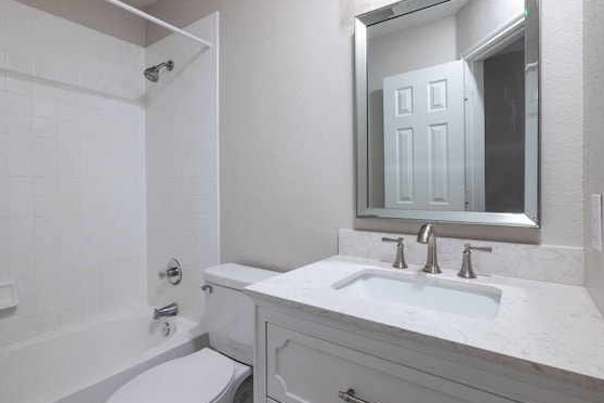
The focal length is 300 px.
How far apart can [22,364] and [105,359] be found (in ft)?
1.20

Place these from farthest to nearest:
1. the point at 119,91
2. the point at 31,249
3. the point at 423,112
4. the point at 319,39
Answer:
the point at 119,91
the point at 31,249
the point at 319,39
the point at 423,112

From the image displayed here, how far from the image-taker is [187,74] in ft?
5.84

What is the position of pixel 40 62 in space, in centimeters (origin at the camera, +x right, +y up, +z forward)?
(-139, 74, 161)

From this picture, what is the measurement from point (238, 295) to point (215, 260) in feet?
1.34

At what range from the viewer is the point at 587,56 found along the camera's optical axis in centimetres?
75

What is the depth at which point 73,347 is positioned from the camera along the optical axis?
5.44ft

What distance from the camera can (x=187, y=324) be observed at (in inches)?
68.2

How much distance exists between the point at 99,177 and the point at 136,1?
1179 mm

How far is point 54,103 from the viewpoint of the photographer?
5.47 feet

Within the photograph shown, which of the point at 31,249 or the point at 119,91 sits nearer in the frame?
the point at 31,249

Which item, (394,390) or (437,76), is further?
(437,76)

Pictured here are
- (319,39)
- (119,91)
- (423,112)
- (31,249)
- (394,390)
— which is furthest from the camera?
(119,91)

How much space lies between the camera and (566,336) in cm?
54

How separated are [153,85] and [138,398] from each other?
5.87 feet

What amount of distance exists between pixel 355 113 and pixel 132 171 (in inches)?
61.6

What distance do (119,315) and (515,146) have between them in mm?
2193

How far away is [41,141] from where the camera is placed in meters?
1.62

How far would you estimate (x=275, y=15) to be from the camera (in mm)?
1405

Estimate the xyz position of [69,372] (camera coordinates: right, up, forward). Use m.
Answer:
(-1.21, -0.89, 1.59)

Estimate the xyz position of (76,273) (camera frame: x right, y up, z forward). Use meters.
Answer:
(-1.30, -0.41, 1.75)

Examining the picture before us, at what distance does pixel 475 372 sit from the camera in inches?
20.9

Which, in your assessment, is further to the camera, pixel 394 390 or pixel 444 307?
pixel 444 307
